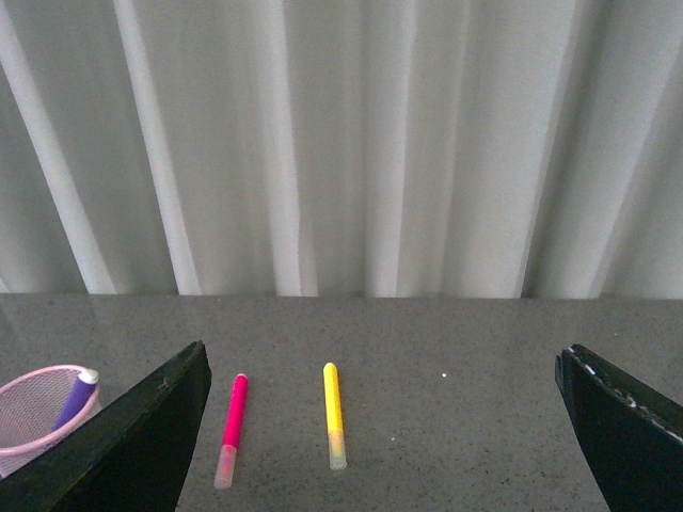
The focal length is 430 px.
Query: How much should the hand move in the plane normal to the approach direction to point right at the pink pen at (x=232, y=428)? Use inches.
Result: To center the pink pen at (x=232, y=428) on the tool axis, the gripper moves 4.7 in left and 11.4 in down.
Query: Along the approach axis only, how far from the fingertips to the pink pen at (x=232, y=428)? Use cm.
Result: Measured along the approach axis, the fingertips are short of the pink pen at (x=232, y=428) by 20.9 cm.
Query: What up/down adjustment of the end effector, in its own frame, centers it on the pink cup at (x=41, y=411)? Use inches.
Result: The up/down offset of the pink cup at (x=41, y=411) from the tool axis, in the gripper frame, is 9.7 in down.
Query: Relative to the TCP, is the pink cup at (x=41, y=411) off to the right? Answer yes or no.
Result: no
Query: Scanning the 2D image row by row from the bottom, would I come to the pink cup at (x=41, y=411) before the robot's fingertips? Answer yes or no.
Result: Yes.
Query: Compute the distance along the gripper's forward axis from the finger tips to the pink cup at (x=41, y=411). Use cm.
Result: The forward distance from the fingertips along the gripper's axis to the pink cup at (x=41, y=411) is 19.1 cm.
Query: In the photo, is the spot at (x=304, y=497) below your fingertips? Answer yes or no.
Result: Yes.
